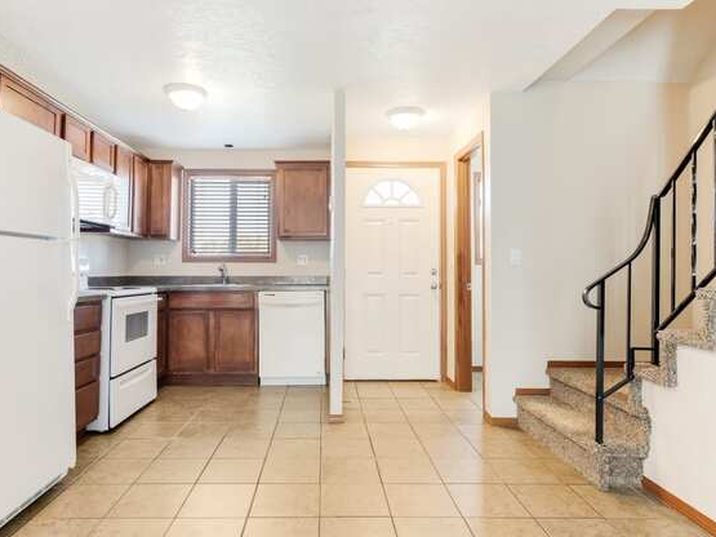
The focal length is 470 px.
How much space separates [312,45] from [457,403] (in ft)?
9.60

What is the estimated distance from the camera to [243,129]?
434 cm

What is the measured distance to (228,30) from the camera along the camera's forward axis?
2.51 metres

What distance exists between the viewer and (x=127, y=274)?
16.1ft

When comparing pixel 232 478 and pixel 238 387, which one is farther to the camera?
pixel 238 387

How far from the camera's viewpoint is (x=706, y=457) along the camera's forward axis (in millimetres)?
2094

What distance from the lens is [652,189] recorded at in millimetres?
3444

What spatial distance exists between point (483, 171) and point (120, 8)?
257cm

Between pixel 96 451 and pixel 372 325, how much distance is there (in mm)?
2620

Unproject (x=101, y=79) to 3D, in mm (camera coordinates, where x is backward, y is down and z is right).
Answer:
(-3155, -1304, -1772)

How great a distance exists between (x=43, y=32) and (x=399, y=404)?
3.48m

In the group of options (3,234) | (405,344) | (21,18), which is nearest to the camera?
(3,234)

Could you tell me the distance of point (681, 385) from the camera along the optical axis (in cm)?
226

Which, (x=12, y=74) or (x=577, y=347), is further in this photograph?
(x=577, y=347)

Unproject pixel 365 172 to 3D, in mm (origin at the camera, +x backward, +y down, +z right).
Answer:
(-4674, -954, 72)

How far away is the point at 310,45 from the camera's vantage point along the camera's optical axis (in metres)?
2.70

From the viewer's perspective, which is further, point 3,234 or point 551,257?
point 551,257

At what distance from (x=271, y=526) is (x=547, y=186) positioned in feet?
9.15

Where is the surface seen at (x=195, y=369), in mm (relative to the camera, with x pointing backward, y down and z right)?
(-4391, 962, -1547)

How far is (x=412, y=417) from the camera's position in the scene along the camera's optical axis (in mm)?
3555

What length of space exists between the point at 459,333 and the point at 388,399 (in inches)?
35.6

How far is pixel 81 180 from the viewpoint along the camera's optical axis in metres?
3.48

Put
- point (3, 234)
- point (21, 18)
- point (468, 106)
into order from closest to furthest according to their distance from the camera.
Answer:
point (3, 234)
point (21, 18)
point (468, 106)
